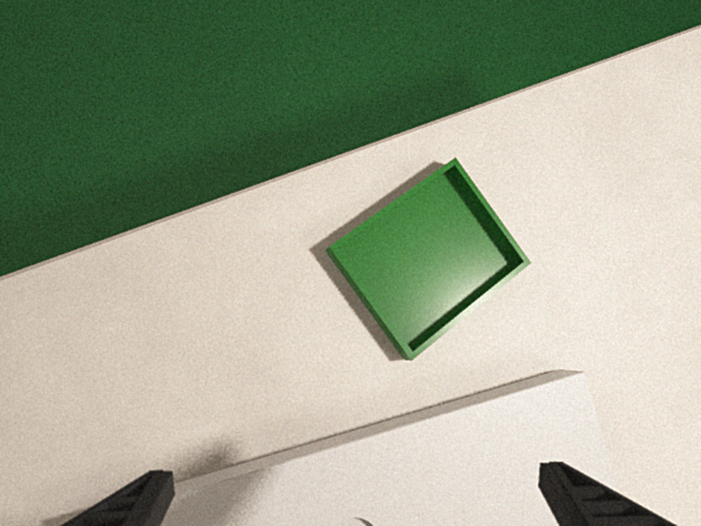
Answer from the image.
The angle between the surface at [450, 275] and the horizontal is 0°.
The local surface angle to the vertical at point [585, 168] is 90°.
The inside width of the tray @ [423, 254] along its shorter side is 5.5 centimetres.
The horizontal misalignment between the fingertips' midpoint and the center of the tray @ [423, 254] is 9.0 centimetres.
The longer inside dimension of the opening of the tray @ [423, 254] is 6.8 centimetres.
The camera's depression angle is 75°.
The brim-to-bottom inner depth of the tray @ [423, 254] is 0.8 centimetres.
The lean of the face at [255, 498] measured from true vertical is 90°.
